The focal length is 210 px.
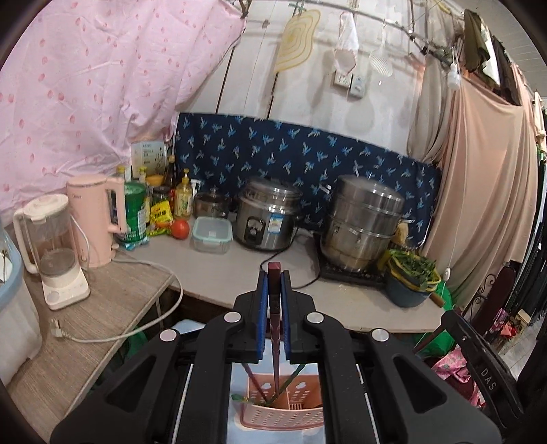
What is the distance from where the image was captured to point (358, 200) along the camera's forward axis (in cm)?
64.7

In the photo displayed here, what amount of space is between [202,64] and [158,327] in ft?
3.867

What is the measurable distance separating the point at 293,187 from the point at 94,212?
2.314ft

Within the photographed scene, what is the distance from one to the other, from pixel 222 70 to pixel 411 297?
4.592ft

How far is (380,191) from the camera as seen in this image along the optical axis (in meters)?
0.618

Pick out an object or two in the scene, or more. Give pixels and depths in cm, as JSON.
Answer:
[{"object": "worktop", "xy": [218, 269], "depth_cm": 65.4}]

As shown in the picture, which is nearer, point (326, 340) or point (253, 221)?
point (326, 340)

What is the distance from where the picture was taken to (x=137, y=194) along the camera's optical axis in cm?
56.5

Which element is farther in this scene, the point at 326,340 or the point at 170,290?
the point at 170,290

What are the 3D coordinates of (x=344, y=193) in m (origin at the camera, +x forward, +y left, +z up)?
(0.690, -0.239, 0.096)

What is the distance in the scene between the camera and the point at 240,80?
3.106 ft

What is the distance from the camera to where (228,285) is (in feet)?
1.951

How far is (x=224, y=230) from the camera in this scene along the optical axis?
0.785 m

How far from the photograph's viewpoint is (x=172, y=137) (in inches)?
38.68

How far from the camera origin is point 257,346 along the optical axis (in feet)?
0.219

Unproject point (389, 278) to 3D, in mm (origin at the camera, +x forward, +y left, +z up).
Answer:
(683, -432, -212)

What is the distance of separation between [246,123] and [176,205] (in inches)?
19.77

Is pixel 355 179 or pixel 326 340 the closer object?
pixel 326 340
